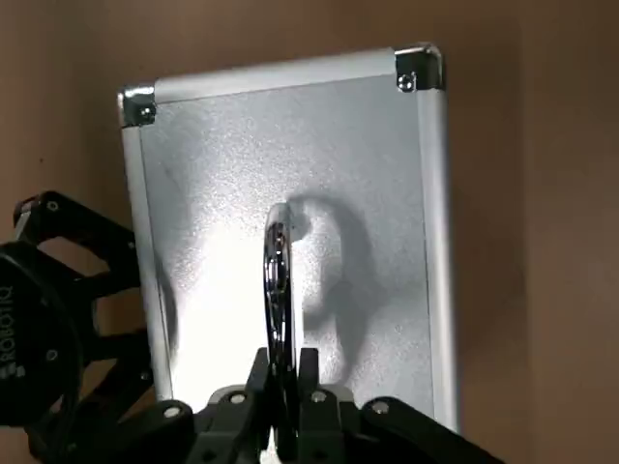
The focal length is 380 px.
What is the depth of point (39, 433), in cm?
17.6
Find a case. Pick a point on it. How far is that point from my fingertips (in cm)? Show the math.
Where the fingertips would meet: at (290, 364), depth ≈ 15.6 cm
Case: at (336, 135), depth ≈ 16.8 cm
Forward = object depth - fingertip depth = 16.8 - 15.6 = 1.2 cm
Right of the fingertips ≈ 2.0 cm
Down from the fingertips ≈ -9.9 cm
Straight-line distance = √(forward² + right² + down²) = √(1.2² + 2.0² + (-9.9)²) = 10.2 cm
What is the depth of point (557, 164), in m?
0.298
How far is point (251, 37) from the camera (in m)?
0.322
